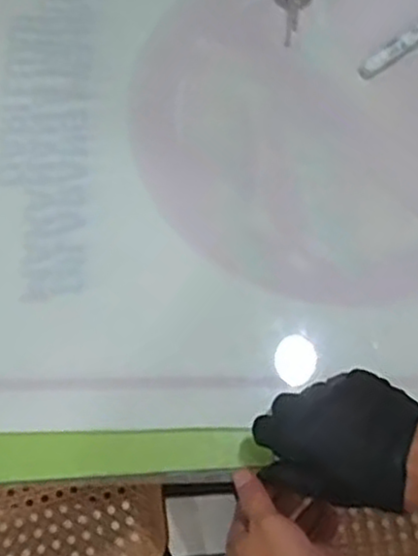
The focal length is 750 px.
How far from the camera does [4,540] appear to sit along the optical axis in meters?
0.868

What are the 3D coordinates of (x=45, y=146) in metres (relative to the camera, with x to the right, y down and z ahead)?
(-0.143, -0.115, 0.649)

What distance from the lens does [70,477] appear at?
22.44 inches

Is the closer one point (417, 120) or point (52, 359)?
point (52, 359)

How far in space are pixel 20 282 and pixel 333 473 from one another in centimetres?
28.9

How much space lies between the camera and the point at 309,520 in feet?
1.895

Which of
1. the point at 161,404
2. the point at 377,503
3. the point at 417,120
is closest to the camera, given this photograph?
the point at 377,503

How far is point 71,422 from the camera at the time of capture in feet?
1.894

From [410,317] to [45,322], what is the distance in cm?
29.9

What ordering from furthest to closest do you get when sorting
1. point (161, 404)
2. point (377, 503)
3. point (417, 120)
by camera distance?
1. point (417, 120)
2. point (161, 404)
3. point (377, 503)

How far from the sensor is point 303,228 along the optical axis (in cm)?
63.2

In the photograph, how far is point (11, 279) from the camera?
2.000 feet

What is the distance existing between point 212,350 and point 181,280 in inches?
2.47

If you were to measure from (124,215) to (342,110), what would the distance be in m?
0.217

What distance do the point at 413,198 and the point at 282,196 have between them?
0.114m

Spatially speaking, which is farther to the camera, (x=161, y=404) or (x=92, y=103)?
(x=92, y=103)

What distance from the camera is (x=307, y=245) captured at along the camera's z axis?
24.69 inches

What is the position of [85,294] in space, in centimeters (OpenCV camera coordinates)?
(-9.9, 1.3, 60.2)

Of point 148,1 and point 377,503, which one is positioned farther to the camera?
point 148,1

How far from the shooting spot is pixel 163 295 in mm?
611

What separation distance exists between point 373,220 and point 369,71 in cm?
14.1

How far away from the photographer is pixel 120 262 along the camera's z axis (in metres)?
0.612

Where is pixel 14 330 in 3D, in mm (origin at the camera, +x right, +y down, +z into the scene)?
(-156, 42, 595)
